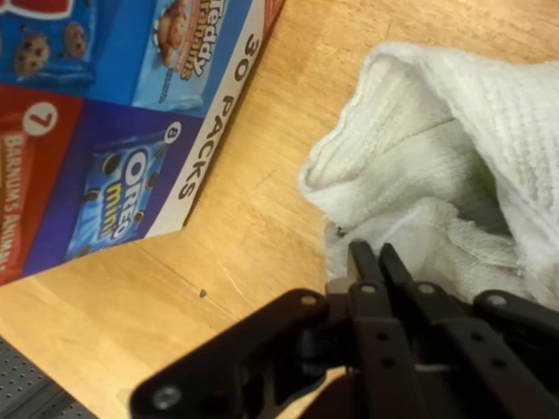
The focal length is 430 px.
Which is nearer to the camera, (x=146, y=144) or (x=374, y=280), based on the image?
(x=374, y=280)

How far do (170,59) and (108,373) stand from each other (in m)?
0.264

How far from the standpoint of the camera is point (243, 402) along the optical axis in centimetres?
9.3

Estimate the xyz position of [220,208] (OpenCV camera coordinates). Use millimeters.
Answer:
(-38, -1, 280)

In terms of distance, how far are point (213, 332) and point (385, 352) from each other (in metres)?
0.223

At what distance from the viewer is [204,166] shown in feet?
0.862

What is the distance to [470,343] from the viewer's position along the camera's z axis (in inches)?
3.66

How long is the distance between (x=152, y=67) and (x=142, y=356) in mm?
231

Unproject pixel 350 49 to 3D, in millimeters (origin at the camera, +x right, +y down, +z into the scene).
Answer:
(40, -89, 237)

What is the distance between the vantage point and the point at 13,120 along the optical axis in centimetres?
12.8

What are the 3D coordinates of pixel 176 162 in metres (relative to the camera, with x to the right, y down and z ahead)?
(-0.054, -0.025, 0.227)

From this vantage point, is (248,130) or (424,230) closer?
(424,230)

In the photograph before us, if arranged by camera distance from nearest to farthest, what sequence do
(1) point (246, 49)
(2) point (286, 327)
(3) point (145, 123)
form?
(2) point (286, 327) → (3) point (145, 123) → (1) point (246, 49)

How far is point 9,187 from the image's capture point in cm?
14.1

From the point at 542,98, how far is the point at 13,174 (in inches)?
6.96

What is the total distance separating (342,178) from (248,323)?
0.110 m

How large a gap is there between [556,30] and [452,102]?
0.103m

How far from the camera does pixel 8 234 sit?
0.496 ft

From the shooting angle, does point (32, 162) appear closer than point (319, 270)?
Yes

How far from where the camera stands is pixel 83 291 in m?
0.331

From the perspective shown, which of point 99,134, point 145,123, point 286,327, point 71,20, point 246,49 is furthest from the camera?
point 246,49

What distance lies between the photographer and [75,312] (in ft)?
1.108

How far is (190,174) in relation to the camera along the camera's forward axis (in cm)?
24.9
